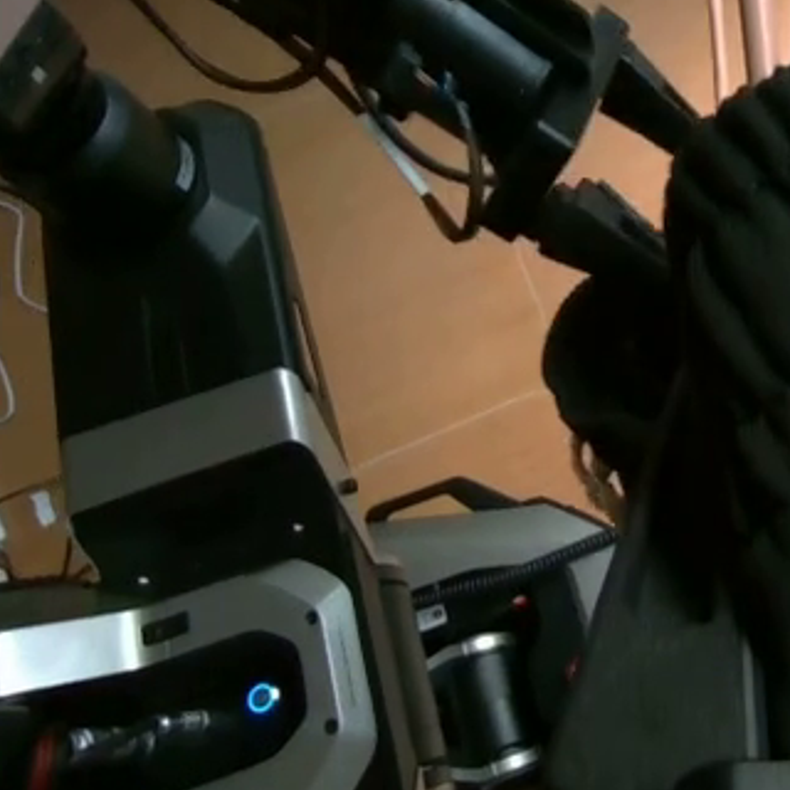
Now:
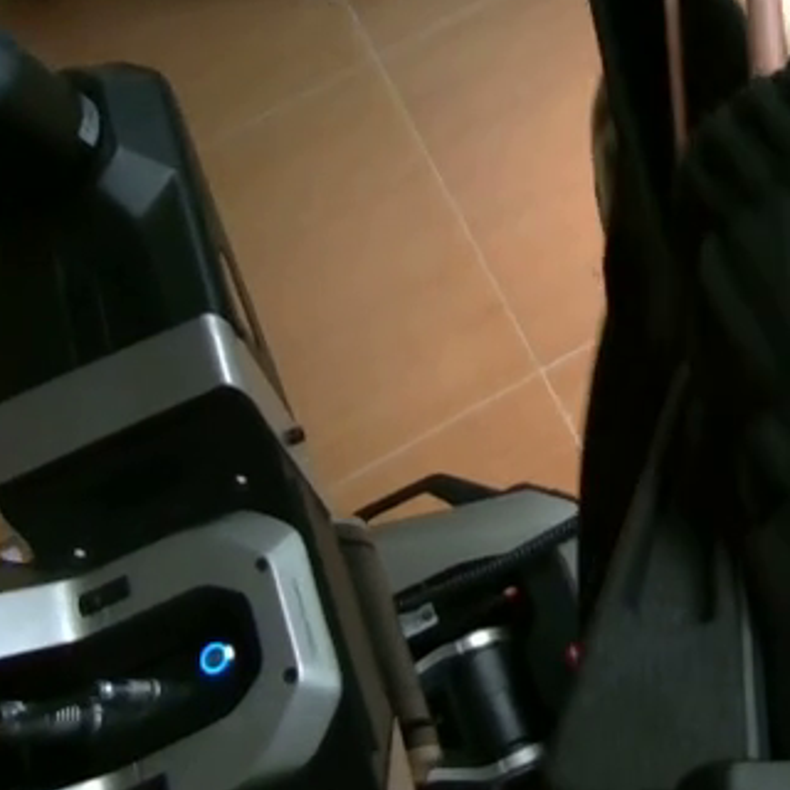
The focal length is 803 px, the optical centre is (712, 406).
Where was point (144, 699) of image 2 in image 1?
[195, 732]
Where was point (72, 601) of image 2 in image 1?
[136, 630]
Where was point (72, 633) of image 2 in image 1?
[135, 661]
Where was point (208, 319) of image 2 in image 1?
[280, 373]
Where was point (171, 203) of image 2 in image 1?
[254, 254]
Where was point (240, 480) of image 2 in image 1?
[297, 528]
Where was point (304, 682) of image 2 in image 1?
[344, 734]
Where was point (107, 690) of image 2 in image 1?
[165, 723]
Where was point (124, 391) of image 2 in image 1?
[197, 434]
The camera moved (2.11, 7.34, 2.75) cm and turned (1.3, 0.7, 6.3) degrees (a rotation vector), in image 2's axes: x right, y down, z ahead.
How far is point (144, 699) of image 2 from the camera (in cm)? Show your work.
Match in image 1: (195, 732)
Lens distortion: too large to triangulate
Estimated depth ≈ 41.9 cm
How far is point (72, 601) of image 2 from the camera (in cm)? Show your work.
Match in image 1: (136, 630)
Lens distortion: too large to triangulate
Estimated depth ≈ 42.7 cm
